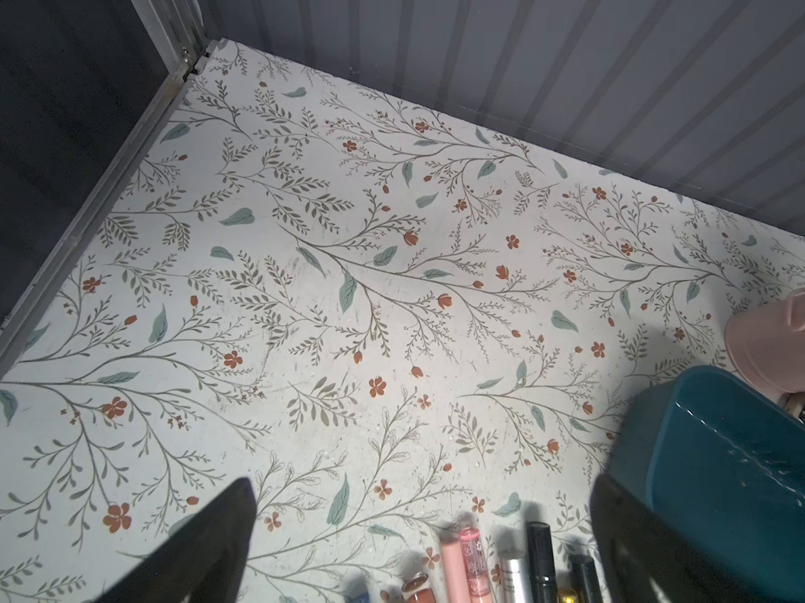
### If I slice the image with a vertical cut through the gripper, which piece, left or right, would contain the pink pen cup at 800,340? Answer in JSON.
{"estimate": "right"}

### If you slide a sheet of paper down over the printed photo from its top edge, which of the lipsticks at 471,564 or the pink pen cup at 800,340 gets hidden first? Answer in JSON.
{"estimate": "the pink pen cup"}

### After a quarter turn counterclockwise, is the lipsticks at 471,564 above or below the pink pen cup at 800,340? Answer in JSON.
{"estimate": "below"}

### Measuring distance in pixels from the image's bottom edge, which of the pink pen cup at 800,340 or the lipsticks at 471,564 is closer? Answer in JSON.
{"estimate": "the lipsticks"}

